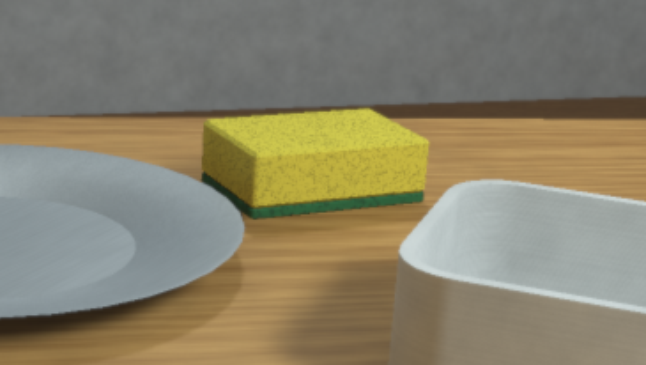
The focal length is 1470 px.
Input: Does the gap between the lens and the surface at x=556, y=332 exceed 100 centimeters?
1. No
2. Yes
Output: 1.
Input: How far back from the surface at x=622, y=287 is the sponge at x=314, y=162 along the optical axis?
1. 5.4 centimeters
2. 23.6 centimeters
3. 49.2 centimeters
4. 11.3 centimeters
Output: 4.
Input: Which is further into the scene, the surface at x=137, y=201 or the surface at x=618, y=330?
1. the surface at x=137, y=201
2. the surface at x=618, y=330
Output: 1.
